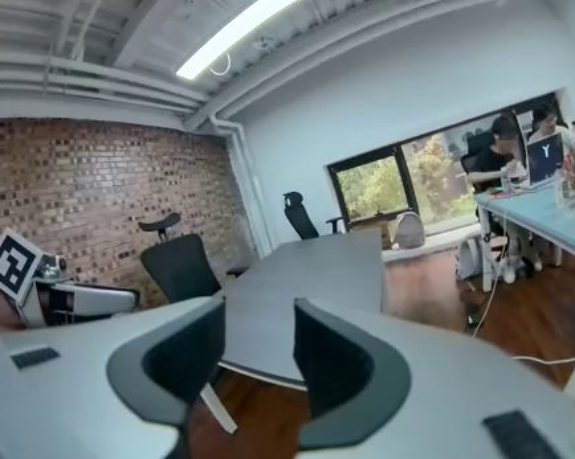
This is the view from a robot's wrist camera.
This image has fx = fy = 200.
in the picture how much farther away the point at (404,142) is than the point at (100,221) 0.85m
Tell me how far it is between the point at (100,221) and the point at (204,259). 0.99m
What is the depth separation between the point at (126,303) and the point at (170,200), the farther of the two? 1.73m
